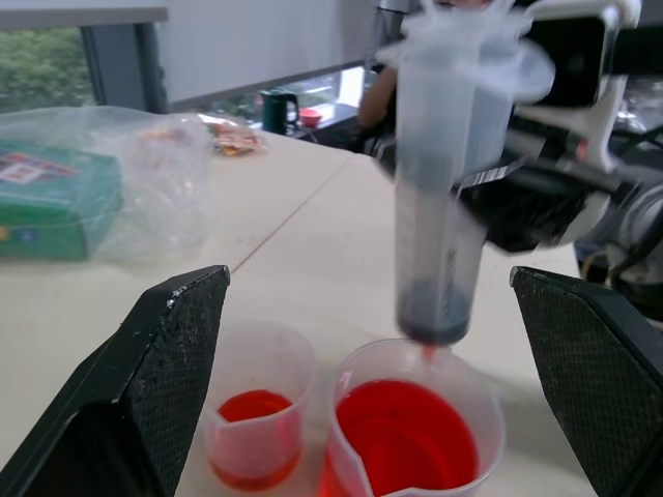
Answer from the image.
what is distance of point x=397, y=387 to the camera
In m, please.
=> 0.257 metres
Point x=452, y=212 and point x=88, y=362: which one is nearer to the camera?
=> point x=88, y=362
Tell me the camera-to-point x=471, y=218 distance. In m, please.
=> 0.158 metres
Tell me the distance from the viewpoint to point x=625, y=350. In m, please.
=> 0.064 metres
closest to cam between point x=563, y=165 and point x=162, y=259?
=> point x=563, y=165
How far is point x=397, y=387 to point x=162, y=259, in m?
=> 0.298 metres
